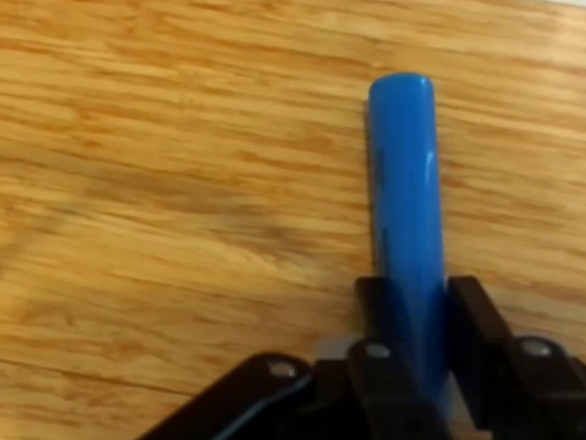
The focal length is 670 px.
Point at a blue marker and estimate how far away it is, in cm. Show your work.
Position in the image: (406, 170)
Edges: (373, 243), (442, 239)
Size in pixels = √((442 - 373)² + (243 - 239)²) = 69 px
Real size ≈ 1.8 cm
Distance = focal length × real size / size in pixels = 670 × 1.8 / 69 = 17.5 cm
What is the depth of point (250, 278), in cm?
18.2
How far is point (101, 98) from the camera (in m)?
0.194
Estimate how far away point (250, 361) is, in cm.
12.2
